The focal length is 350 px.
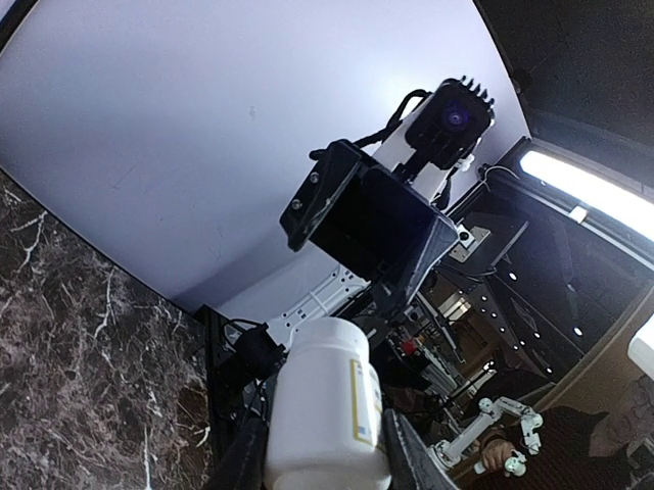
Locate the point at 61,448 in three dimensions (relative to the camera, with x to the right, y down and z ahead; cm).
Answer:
(-28.2, 22.3, 26.9)

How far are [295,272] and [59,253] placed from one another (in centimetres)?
51.8

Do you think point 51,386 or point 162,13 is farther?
point 162,13

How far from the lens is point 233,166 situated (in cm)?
66.4

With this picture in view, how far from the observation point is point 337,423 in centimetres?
7.8

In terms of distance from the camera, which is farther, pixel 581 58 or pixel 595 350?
pixel 581 58

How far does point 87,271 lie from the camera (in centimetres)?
52.0

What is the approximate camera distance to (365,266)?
231 mm

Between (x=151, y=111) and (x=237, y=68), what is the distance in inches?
6.99

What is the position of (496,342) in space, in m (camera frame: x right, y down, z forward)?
(2.898, 1.561, 5.056)

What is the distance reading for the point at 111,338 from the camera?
468 mm

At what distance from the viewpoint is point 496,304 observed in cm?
567.5

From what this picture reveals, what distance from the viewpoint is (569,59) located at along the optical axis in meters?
2.217

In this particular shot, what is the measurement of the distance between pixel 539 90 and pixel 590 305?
282.5cm

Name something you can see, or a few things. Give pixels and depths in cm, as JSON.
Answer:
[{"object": "bottle", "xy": [321, 407], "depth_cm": 8.3}]

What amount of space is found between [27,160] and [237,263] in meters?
0.518

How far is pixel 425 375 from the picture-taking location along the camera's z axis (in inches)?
146.50

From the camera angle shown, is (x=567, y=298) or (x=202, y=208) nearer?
(x=202, y=208)
